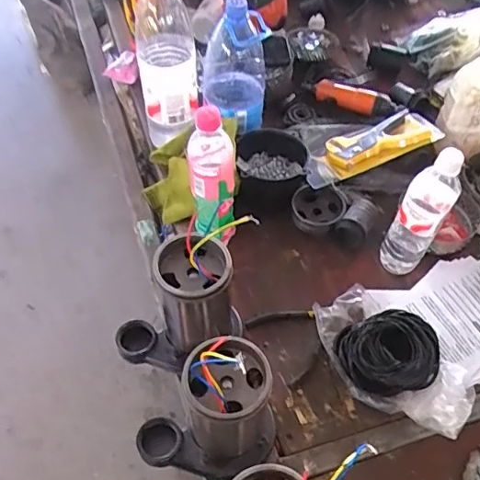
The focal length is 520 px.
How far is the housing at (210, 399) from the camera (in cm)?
59.2
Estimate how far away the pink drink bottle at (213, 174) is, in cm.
73.3
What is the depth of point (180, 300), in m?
0.60
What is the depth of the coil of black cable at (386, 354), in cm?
71.1
